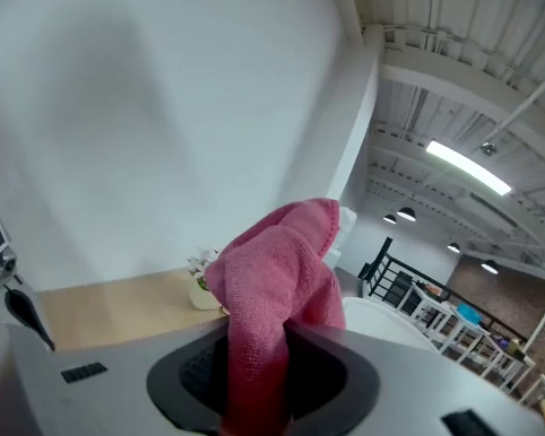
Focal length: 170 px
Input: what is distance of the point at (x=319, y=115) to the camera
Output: 113.2 centimeters
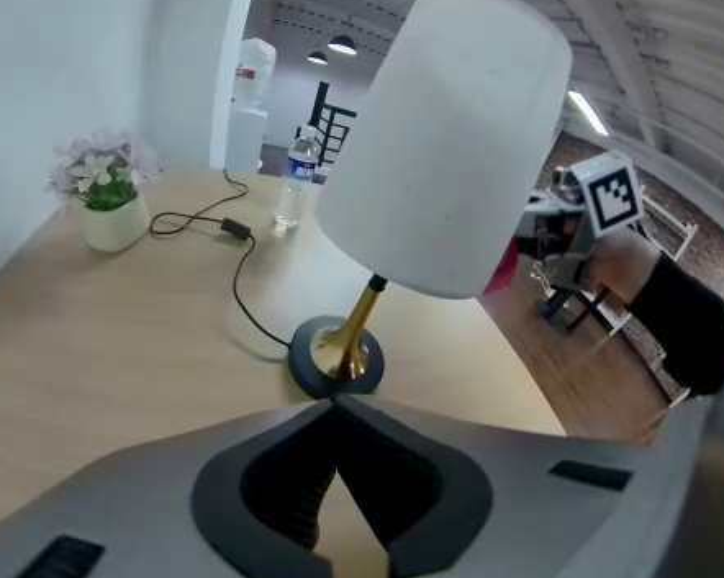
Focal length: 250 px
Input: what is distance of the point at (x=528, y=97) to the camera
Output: 10.0 centimeters
